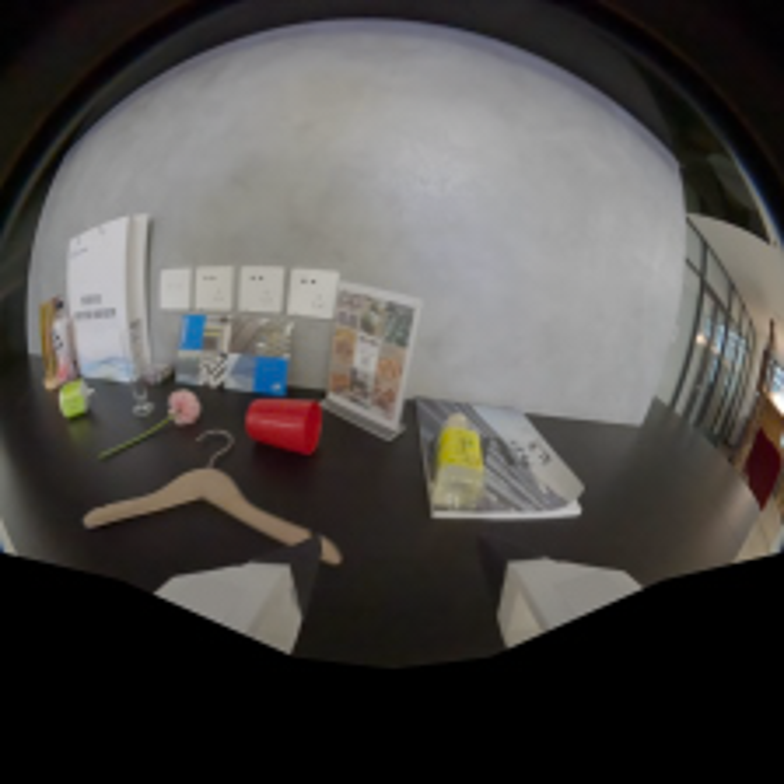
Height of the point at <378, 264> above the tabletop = 25 centimeters.
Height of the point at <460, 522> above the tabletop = 0 centimeters.
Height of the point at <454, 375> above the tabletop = 6 centimeters.
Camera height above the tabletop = 27 centimeters.
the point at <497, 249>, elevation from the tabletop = 32 centimeters.
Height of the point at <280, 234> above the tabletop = 29 centimeters.
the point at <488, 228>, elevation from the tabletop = 36 centimeters.
